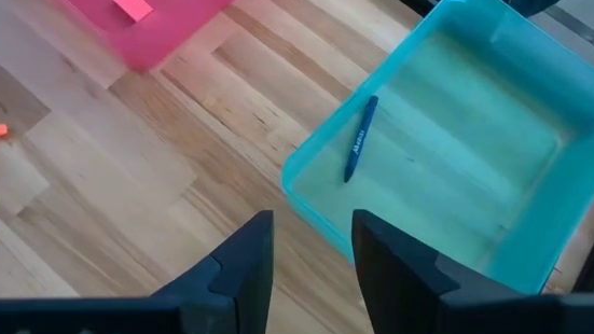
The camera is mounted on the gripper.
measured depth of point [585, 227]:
13.1 inches
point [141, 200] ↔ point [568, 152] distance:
15.7 inches
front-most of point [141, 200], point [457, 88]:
point [141, 200]
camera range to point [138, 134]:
11.9 inches
